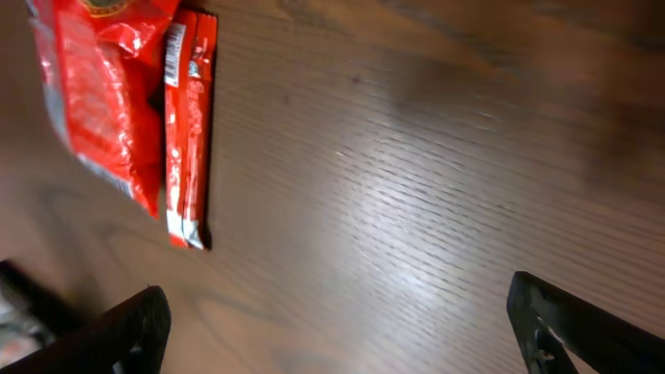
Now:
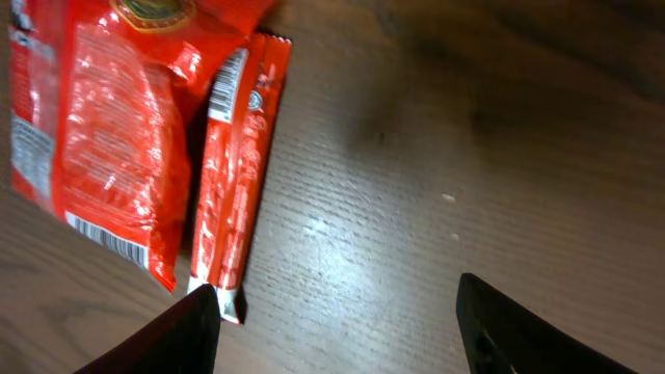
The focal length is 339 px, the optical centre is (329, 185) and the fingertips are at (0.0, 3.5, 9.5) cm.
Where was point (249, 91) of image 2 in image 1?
[188, 61]
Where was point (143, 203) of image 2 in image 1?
[120, 148]
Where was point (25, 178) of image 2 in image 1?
[56, 127]
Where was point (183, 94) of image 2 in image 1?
[135, 64]
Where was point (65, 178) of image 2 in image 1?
[73, 128]
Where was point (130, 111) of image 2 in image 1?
[100, 78]
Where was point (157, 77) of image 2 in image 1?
[110, 52]
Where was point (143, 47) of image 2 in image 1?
[97, 29]
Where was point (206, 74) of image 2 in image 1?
[147, 48]
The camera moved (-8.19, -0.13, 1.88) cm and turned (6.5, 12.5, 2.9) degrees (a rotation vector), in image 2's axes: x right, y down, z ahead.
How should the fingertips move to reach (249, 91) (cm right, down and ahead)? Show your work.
In image 1: (188, 61)
Lens distortion: small
Corrected for the turn = (188, 61) rotated by (-6.5, -12.5, -2.9) degrees = (92, 100)
Disparity in x = 92 − 249 = -157 px
Pixels from centre = 92 − 329 = -237 px
Depth = (focal length × move right − pixels from centre × move ahead) ÷ disparity = (339 × (-8.19) − (-237) × 1.88) ÷ (-157) = (-2776.41 − (-445.56)) ÷ (-157) = -2330.85 ÷ (-157) = 14.8 cm
Right of the camera = (x − centre x) × depth ÷ focal length = (249 − 329) × 14.8 ÷ 339 = -3.5 cm
Down from the camera = (y − centre y) × depth ÷ focal length = (91 − 185) × 14.8 ÷ 339 = -4.1 cm
Offset = (right, down, depth) − fingertips = (-3.5, -4.1, 14.8) − (0.0, 3.5, 9.5) = (-3.5, -7.6, 5.3) cm
Between the fingers? no
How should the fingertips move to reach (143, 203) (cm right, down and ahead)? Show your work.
In image 1: (120, 148)
Lens distortion: small
Corrected for the turn = (120, 148) rotated by (-6.5, -12.5, -2.9) degrees = (0, 198)
Disparity in x = 0 − 143 = -143 px
Pixels from centre = 0 − 329 = -329 px
Depth = (focal length × move right − pixels from centre × move ahead) ÷ disparity = (339 × (-8.19) − (-329) × 1.88) ÷ (-143) = (-2776.41 − (-618.52)) ÷ (-143) = -2157.89 ÷ (-143) = 15.1 cm
Right of the camera = (x − centre x) × depth ÷ focal length = (143 − 329) × 15.1 ÷ 339 = -8.3 cm
Down from the camera = (y − centre y) × depth ÷ focal length = (203 − 185) × 15.1 ÷ 339 = 0.8 cm
Offset = (right, down, depth) − fingertips = (-8.3, 0.8, 15.1) − (0.0, 3.5, 9.5) = (-8.3, -2.7, 5.6) cm
Between the fingers? no
